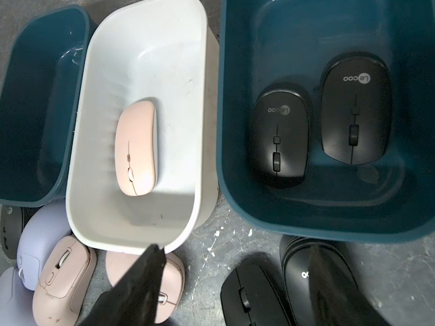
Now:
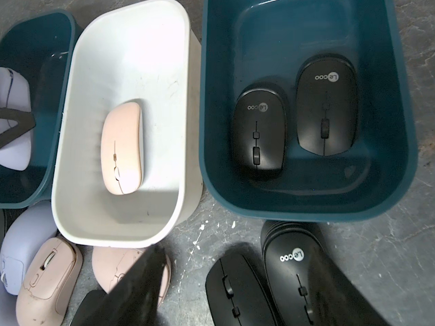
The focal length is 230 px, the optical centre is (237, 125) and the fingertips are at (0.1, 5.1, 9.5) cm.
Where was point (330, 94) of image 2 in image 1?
[360, 98]
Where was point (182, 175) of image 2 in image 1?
[198, 179]
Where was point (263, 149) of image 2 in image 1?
[284, 155]
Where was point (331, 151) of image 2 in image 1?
[359, 160]
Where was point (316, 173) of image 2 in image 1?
[342, 182]
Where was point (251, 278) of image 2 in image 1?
[269, 291]
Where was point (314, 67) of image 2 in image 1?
[342, 67]
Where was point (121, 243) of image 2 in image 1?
[134, 250]
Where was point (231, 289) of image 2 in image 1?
[248, 302]
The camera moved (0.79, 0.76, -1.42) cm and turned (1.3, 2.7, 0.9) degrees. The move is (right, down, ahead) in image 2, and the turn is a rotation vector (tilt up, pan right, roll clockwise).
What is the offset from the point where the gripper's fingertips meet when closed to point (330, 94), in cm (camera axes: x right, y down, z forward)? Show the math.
In image 1: (360, 98)
Lens distortion: small
Without the rotation = (360, 98) rotated by (-1.3, -2.7, -0.9) degrees = (346, 102)
Parallax in x = 346 - 330 = 16 px
Pixels from centre = 346 - 237 = 109 px
Depth = (focal length * move right - pixels from centre * move ahead) / parallax = (230 * 0.79 - 109 * (-1.42)) / 16 = (181.7 - (-154.78)) / 16 = 336.48 / 16 = 21.0 cm
Right of the camera ~ 8.6 cm
Down from the camera ~ -2.6 cm
Offset = (right, down, depth) - fingertips = (8.6, -2.6, 21.0) - (0.1, 5.1, 9.5) = (8.5, -7.7, 11.5) cm
Between the fingers? no
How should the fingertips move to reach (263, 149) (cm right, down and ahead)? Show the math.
In image 1: (284, 155)
Lens distortion: small
Without the rotation = (284, 155) rotated by (-1.3, -2.7, -0.9) degrees = (273, 159)
Parallax in x = 273 - 263 = 10 px
Pixels from centre = 273 - 237 = 36 px
Depth = (focal length * move right - pixels from centre * move ahead) / parallax = (230 * 0.79 - 36 * (-1.42)) / 10 = (181.7 - (-51.12)) / 10 = 232.82 / 10 = 23.3 cm
Right of the camera = (x - centre x) * depth / focal length = (263 - 237) * 23.3 / 230 = 2.6 cm
Down from the camera = (y - centre y) * depth / focal length = (149 - 125) * 23.3 / 230 = 2.4 cm
Offset = (right, down, depth) - fingertips = (2.6, 2.4, 23.3) - (0.1, 5.1, 9.5) = (2.5, -2.7, 13.8) cm
Between the fingers? no
